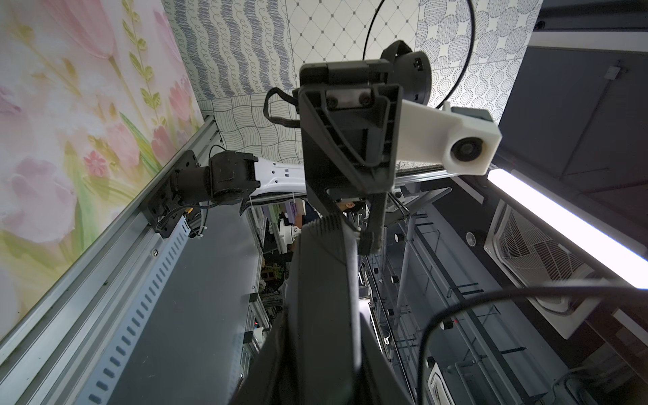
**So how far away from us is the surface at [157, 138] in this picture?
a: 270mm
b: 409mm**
b

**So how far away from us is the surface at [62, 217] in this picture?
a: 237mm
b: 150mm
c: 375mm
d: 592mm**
a

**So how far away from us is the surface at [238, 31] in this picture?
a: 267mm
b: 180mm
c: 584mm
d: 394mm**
c

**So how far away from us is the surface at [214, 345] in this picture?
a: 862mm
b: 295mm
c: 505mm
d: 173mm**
c

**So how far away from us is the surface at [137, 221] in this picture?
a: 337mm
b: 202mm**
a

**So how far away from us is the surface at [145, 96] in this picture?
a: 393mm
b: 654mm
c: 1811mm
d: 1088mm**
a

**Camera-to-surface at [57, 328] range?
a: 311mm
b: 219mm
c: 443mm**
b

